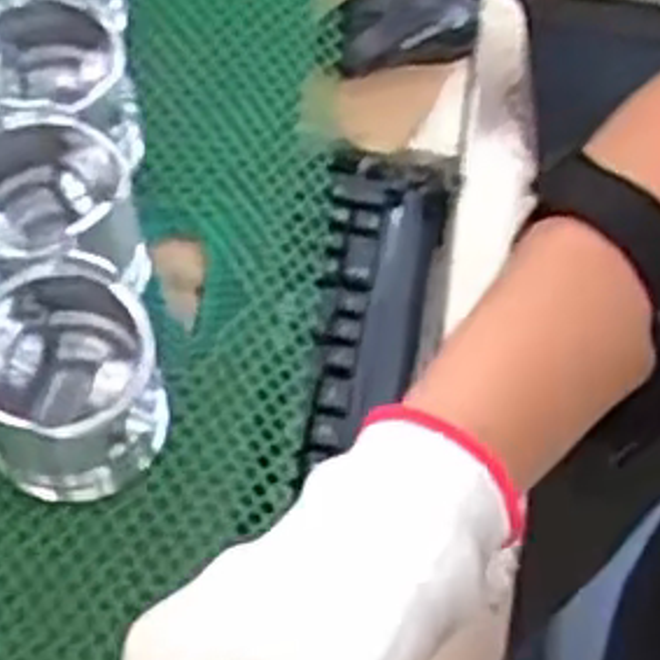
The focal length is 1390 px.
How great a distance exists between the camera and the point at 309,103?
2.820ft

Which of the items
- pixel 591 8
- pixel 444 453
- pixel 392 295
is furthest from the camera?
pixel 591 8

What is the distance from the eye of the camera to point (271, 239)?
2.631 ft

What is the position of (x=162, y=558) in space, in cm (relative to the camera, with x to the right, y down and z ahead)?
(-8.1, 11.0, 67.3)

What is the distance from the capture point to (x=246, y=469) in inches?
27.99

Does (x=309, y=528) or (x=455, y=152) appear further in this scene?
(x=455, y=152)

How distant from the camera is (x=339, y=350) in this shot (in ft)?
2.649

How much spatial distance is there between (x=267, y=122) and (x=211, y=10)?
0.079 meters

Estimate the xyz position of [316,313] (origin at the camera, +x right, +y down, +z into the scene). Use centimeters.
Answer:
(-0.8, -0.9, 78.6)

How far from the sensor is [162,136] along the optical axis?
2.624 ft

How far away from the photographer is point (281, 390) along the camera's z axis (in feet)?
2.443

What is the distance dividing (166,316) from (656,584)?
11.87 inches

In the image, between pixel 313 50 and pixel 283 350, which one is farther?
pixel 313 50

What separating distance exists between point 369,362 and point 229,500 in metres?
0.150

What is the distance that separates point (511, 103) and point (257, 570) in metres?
0.598

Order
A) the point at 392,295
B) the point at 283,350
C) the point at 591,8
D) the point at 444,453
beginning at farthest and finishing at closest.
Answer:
the point at 591,8 → the point at 392,295 → the point at 283,350 → the point at 444,453

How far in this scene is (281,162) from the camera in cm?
83.1

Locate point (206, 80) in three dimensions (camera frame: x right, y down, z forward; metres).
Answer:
(-0.074, -0.149, 0.834)

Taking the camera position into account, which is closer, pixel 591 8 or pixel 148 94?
pixel 148 94

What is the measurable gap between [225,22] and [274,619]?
1.894 feet

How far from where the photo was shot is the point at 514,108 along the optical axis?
897mm

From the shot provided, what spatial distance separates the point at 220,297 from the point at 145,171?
0.087 meters

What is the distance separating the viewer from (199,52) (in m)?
0.840
